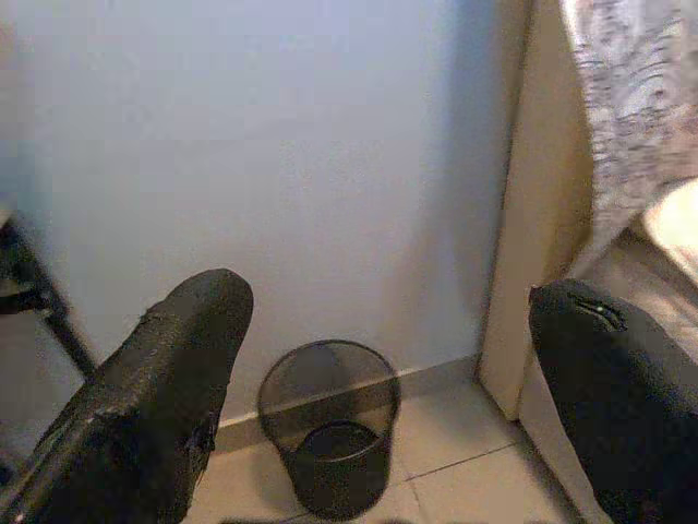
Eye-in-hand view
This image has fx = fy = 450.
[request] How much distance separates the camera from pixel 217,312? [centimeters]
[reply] roughly 8.3 centimeters
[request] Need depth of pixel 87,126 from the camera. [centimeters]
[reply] roughly 54.0 centimeters
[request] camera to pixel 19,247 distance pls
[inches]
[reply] roughly 22.0 inches
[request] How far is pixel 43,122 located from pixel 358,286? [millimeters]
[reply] roughly 517 millimeters
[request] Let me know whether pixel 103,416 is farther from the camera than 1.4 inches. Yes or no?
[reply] yes
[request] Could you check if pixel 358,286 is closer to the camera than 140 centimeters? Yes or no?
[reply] yes
